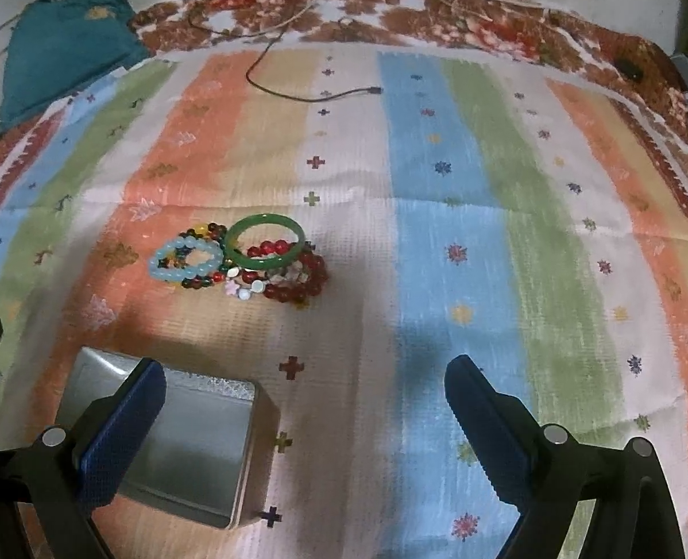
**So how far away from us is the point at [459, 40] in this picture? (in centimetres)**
roughly 60.3 cm

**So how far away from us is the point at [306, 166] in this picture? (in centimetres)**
roughly 37.9 cm

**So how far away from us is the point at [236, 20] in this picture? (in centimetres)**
roughly 62.6 cm

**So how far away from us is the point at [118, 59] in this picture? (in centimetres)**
roughly 55.6 cm

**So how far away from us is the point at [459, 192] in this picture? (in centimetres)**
roughly 35.7 cm

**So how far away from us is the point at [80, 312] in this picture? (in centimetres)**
roughly 27.1 cm

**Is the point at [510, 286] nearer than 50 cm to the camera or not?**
yes

